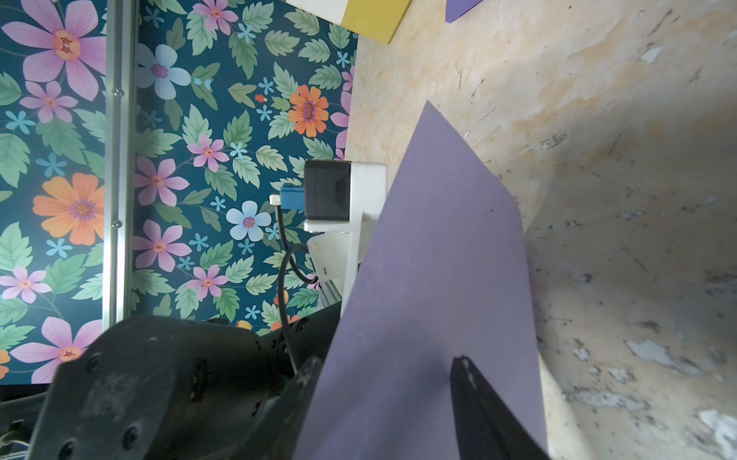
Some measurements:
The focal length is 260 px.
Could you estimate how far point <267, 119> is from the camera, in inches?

22.5 inches

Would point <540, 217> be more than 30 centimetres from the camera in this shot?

No

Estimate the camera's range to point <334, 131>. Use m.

0.637 metres

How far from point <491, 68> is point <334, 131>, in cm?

48.1 centimetres

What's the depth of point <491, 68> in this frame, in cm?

21.1 centimetres

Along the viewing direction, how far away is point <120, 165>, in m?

0.451 metres

